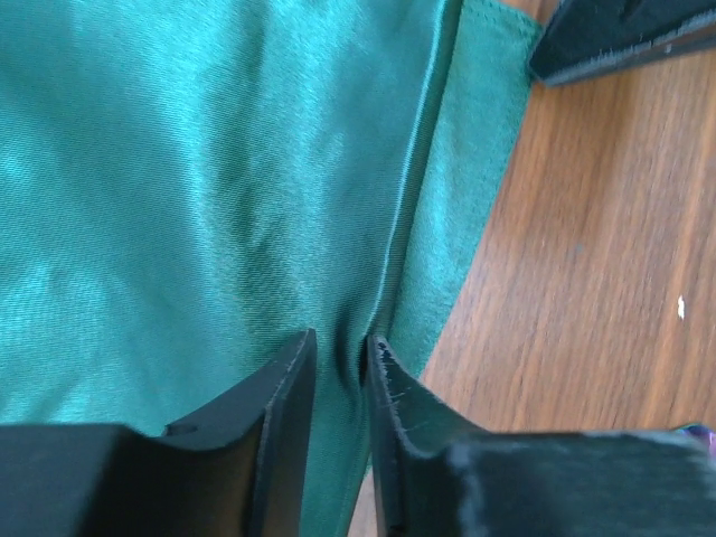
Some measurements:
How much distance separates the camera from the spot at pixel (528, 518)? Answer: 3.0 cm.
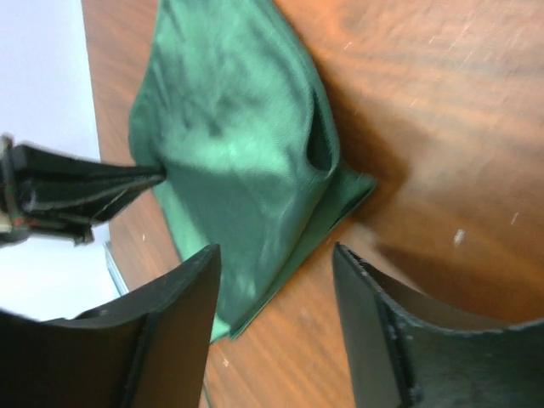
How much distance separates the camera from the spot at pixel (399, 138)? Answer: 12.9 cm.
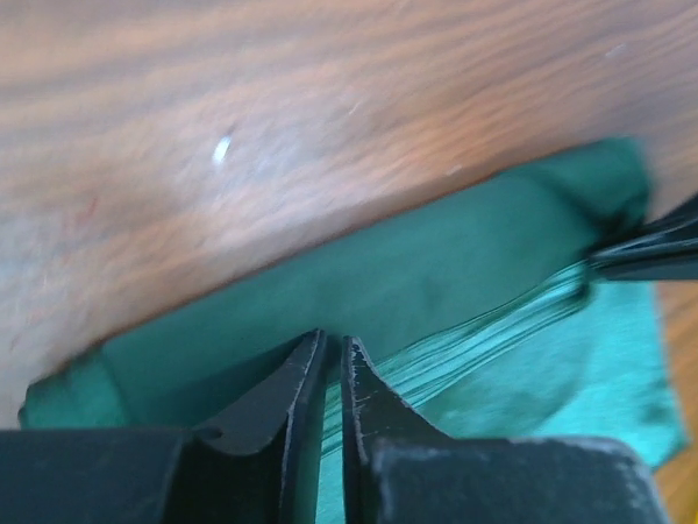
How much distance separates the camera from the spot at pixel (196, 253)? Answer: 14.1 cm.
